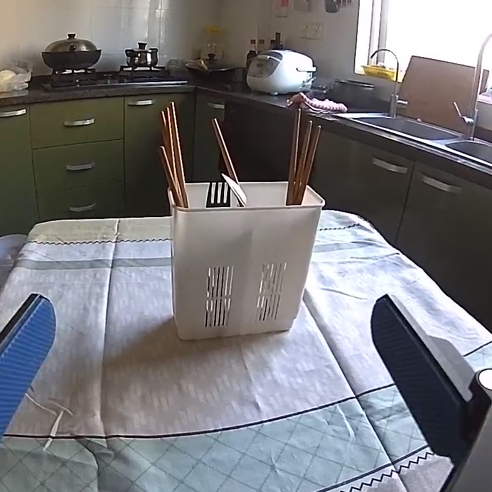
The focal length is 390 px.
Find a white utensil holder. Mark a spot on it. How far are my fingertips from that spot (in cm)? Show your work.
Where the fingertips would meet: at (211, 293), depth ~ 13.1 cm
White utensil holder: at (241, 263), depth ~ 36.0 cm
Forward = object depth - fingertip depth = 36.0 - 13.1 = 22.9 cm
Right of the fingertips ~ 2.8 cm
Down from the fingertips ~ 3.3 cm
Distance = sqrt(forward**2 + right**2 + down**2) = sqrt(22.9**2 + 2.8**2 + 3.3**2) = 23.3 cm
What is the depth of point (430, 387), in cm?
7.5
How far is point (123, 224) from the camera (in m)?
0.64
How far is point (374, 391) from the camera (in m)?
0.32
